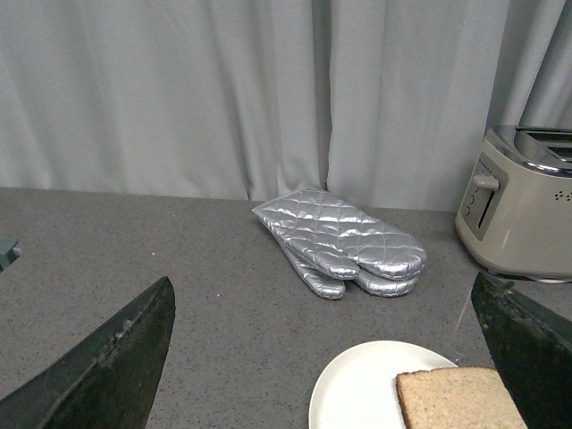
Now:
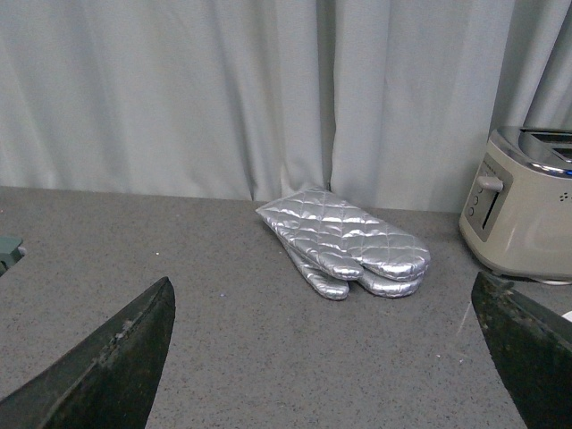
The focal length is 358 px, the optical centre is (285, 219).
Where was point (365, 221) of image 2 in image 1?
[362, 220]
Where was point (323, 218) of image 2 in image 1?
[319, 218]
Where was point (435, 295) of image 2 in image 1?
[432, 294]
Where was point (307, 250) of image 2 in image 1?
[304, 250]
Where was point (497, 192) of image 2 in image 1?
[492, 191]
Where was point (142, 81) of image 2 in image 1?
[137, 81]
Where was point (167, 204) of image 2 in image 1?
[163, 204]
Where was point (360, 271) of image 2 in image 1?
[356, 270]
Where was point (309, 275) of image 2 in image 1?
[306, 275]
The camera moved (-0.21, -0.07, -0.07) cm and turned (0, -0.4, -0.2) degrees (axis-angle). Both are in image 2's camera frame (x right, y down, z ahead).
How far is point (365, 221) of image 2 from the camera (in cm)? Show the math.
Match in image 1: (362, 220)
Lens distortion: small
Corrected for the turn = (362, 220) rotated by (0, 0.4, 0.2) degrees = (365, 220)
Disparity in y = 220 - 221 = -1 px, too small to triangulate
Depth ≈ 58.2 cm
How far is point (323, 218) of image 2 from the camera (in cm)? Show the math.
Match in image 1: (319, 218)
Lens distortion: small
Corrected for the turn = (319, 218) rotated by (0, 0.4, 0.2) degrees = (322, 218)
Disparity in x = 322 - 323 = -1 px, too small to triangulate
Depth ≈ 59.4 cm
